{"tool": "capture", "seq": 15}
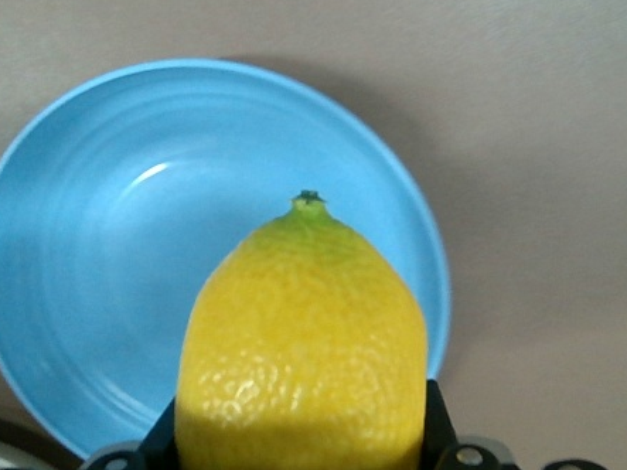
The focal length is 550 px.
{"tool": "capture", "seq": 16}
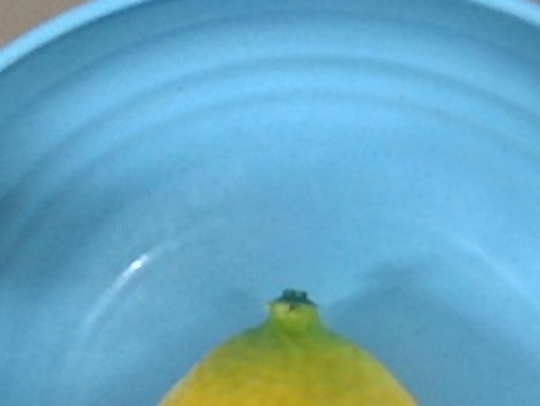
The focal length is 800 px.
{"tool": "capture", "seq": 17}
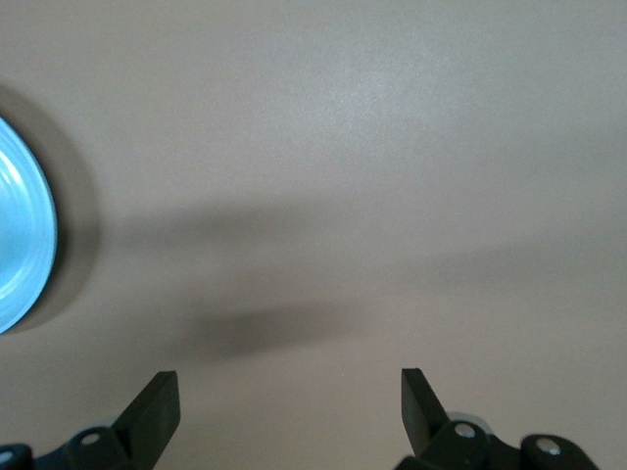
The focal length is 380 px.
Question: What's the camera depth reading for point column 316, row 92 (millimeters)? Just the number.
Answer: 272

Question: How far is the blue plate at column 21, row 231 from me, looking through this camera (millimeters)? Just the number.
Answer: 273

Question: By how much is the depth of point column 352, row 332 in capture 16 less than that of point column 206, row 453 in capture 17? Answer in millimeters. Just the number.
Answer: 172

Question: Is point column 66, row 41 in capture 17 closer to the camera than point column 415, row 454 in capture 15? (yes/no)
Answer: no

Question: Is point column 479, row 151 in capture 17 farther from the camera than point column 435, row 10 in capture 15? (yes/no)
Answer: yes

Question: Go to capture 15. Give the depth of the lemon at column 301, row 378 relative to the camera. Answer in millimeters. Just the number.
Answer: 107

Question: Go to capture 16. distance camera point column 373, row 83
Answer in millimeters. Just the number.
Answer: 146

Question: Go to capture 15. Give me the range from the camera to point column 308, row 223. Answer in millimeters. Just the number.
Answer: 131

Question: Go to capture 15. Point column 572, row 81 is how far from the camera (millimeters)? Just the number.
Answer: 210

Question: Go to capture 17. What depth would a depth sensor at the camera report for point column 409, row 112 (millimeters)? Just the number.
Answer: 278

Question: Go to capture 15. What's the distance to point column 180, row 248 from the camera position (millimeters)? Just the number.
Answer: 247

